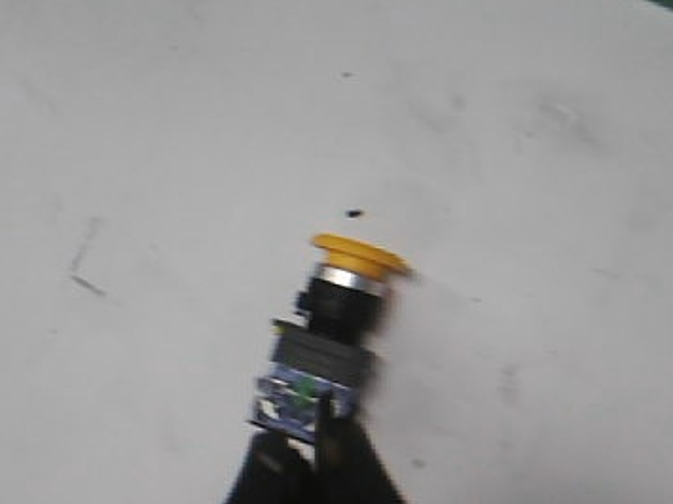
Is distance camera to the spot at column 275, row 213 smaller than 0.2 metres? No
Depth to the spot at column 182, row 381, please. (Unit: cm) I'd say 37.6 centimetres.
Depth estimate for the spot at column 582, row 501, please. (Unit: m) The depth is 0.344 metres.
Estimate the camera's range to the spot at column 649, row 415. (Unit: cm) I'd say 34.5 centimetres.
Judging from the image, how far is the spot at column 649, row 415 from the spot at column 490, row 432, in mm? The distance is about 57 millimetres.
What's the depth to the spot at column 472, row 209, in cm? Around 36.8 centimetres.
